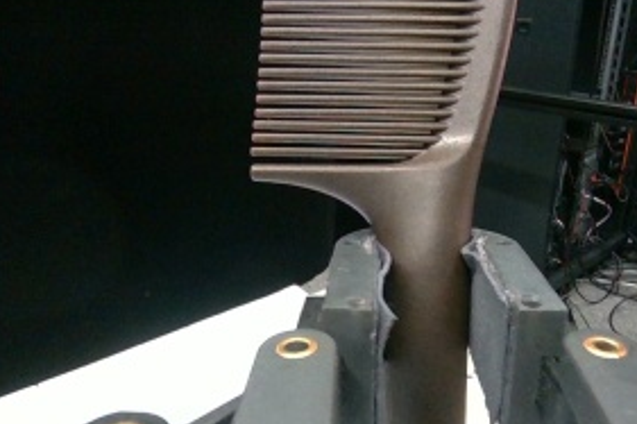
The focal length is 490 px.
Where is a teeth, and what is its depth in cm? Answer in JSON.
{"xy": [368, 32], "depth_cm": 9.3}
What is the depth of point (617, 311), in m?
1.645
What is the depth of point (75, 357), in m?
0.718
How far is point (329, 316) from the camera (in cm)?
7.5
